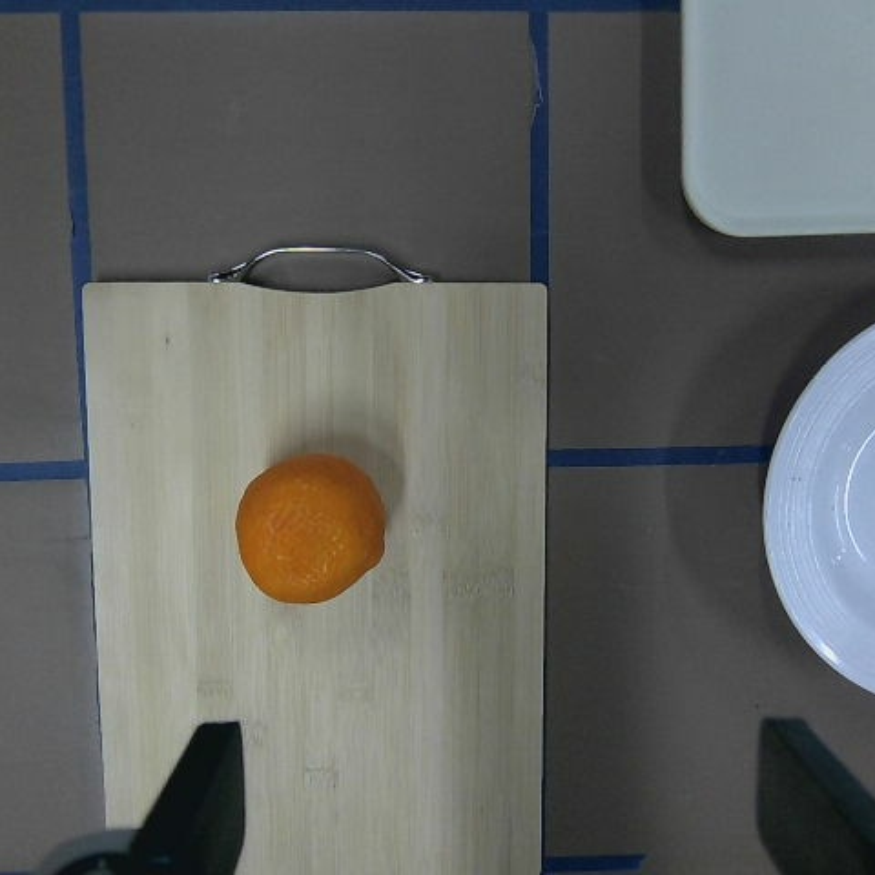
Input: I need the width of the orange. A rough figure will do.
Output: Somewhere near 73 mm.
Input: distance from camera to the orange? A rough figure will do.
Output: Roughly 389 mm.
